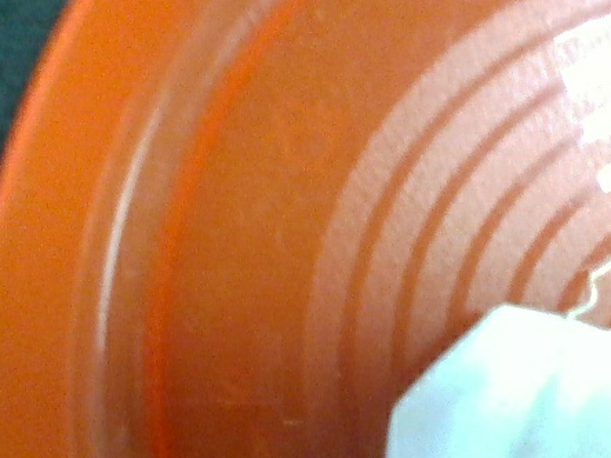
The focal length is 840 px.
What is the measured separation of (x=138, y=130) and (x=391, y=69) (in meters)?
0.034

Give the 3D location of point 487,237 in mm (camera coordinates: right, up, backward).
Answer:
(24, -1, -112)

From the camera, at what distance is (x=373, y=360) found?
0.112 meters

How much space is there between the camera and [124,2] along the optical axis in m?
0.097

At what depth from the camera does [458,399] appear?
4.04 inches

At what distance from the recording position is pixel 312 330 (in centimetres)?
11.2

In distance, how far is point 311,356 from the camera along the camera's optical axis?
11.2 centimetres

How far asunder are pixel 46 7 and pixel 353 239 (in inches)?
2.07

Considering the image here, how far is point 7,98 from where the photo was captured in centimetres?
11.4

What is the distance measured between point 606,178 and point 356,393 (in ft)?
0.143

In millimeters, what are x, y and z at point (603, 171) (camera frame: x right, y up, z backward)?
(39, 8, -113)

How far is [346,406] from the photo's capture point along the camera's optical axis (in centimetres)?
11.2

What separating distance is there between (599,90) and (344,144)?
3.4 centimetres

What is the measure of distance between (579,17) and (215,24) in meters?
0.048

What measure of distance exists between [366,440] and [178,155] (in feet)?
0.149

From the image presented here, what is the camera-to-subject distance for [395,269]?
11.2 centimetres

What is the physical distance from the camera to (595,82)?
11.3 centimetres

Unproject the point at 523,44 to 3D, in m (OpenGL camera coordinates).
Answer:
(0.029, 0.025, -0.113)
